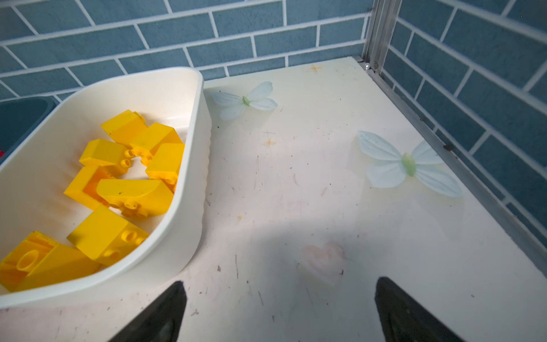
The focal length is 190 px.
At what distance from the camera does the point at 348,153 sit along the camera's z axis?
231 millimetres

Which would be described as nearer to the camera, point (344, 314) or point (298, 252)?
point (344, 314)

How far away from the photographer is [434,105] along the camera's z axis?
0.300 metres

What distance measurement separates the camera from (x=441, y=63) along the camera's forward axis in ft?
0.914

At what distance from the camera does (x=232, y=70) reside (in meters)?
0.399

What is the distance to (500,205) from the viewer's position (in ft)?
0.753

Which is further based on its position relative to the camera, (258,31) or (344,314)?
(258,31)

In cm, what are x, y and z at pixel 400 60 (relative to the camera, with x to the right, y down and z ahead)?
(22.6, -20.1, 35.4)

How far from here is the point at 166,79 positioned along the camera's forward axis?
0.257 m

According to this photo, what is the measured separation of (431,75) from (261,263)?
35.7 centimetres

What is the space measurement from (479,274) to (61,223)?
0.377 metres

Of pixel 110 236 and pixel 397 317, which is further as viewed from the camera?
pixel 110 236

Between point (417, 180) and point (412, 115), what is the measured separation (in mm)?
187

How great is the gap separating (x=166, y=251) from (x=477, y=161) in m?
0.362

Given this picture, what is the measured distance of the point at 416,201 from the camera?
0.616 ft

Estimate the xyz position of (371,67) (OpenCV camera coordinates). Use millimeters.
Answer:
(194, -213, 400)

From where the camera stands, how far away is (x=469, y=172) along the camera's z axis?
26.1 cm

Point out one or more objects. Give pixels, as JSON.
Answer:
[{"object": "white tub", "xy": [189, 207]}]
